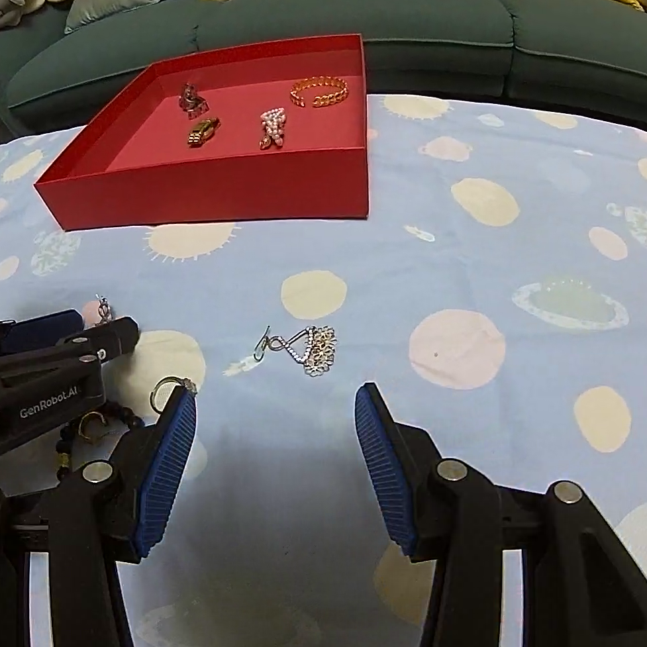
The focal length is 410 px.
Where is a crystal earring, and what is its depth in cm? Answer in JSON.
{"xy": [306, 347], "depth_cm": 19.4}
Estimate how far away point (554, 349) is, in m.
0.16
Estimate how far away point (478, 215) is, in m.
0.23
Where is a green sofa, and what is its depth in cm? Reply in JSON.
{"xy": [405, 9], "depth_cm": 66.0}
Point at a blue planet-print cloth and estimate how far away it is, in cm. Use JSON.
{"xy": [538, 267], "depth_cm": 19.4}
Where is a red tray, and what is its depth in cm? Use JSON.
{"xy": [220, 168], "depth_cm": 22.8}
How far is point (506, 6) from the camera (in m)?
0.62
